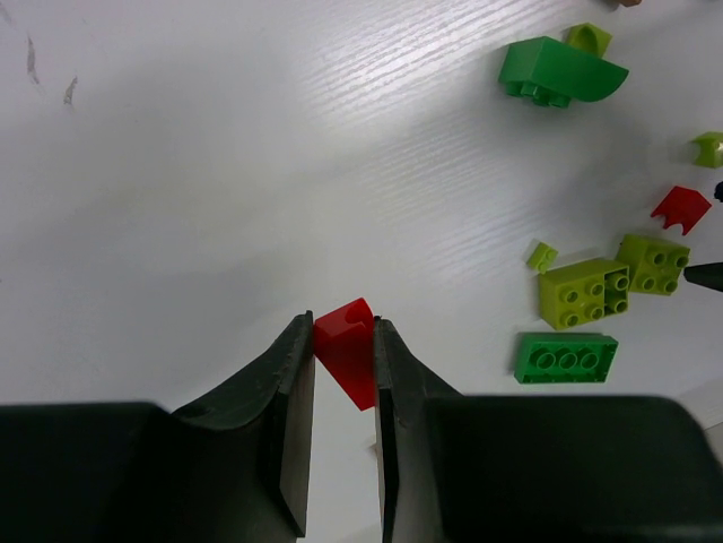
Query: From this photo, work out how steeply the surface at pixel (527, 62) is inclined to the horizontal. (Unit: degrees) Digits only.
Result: 86
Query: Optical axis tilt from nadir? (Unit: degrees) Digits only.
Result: 23
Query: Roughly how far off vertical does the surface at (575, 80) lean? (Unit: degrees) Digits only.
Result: 88
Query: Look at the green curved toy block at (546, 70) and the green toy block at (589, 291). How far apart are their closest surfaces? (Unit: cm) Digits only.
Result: 9.5
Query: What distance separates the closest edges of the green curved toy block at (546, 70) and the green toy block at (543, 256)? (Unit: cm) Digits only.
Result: 7.8
